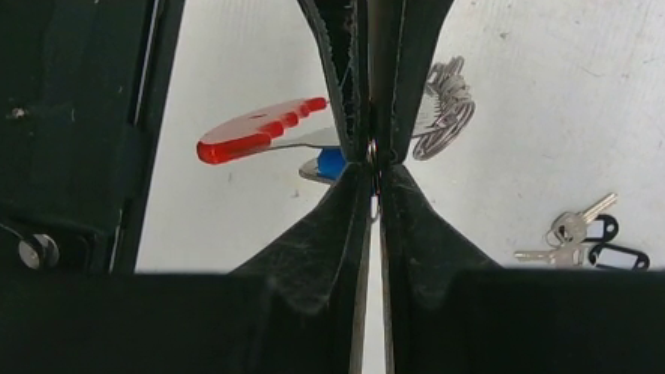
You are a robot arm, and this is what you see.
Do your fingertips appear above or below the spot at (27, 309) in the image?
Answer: above
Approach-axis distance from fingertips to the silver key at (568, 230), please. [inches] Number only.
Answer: 5.2
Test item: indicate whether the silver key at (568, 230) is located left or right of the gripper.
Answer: right
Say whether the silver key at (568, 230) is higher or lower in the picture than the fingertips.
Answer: lower
